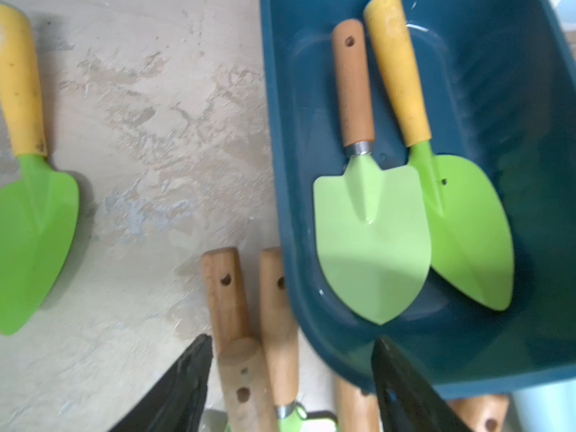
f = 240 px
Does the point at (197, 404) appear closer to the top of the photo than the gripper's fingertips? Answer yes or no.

No.

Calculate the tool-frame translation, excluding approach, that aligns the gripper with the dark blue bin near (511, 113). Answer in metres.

0.141m to the right, then 0.070m up.

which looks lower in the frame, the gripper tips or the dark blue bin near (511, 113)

The gripper tips.

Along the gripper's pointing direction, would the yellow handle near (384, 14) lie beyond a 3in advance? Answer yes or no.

Yes.

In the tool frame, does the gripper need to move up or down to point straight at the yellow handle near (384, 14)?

Up.

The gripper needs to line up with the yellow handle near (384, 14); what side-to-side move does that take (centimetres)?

5.9cm to the right.

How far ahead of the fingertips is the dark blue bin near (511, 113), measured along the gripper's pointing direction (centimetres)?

Approx. 10.6cm.

